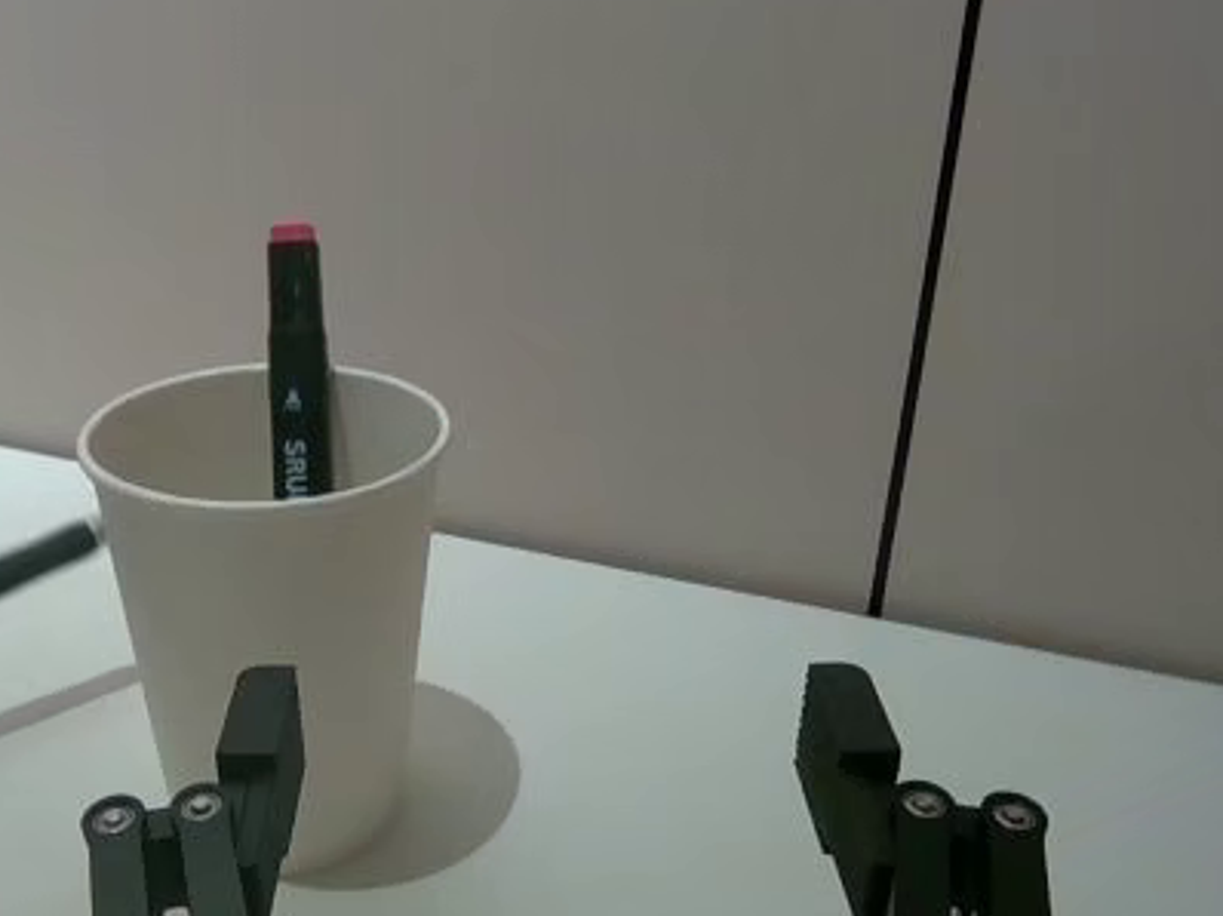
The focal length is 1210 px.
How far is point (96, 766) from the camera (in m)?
0.35
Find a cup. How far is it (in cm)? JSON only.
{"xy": [235, 579], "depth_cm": 26.1}
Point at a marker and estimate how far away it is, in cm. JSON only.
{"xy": [296, 339], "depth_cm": 31.4}
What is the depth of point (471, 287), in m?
0.44
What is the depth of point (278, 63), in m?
0.44
